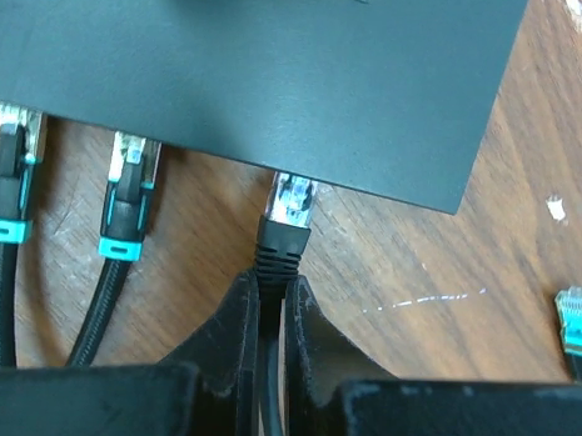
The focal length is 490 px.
**Question:** Tell me how far it is between the surface at (x=419, y=279) and the surface at (x=571, y=305). Reply in plain English.
**Answer:** I'd say 2.2 inches.

**Question:** For my depth test, please say which of the surface at (x=132, y=6) and the surface at (x=419, y=279) is the farther object. Reply in plain English.
**Answer:** The surface at (x=419, y=279) sits farther back.

**Question:** What's the camera depth reading for the surface at (x=193, y=180)? Reply in plain English.
**Answer:** Estimated at 5.7 inches.

